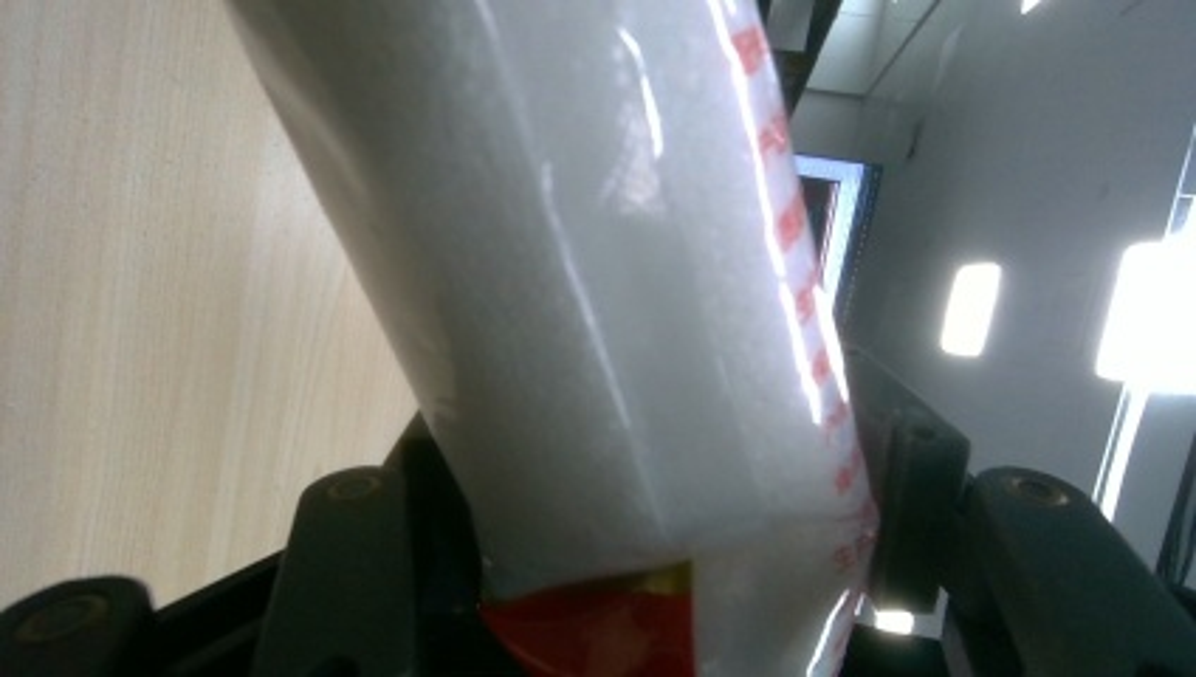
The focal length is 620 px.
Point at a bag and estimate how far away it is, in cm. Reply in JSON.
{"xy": [607, 308], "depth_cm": 6.1}
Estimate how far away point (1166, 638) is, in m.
0.050
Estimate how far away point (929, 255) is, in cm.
332.4
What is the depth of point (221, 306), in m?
0.163
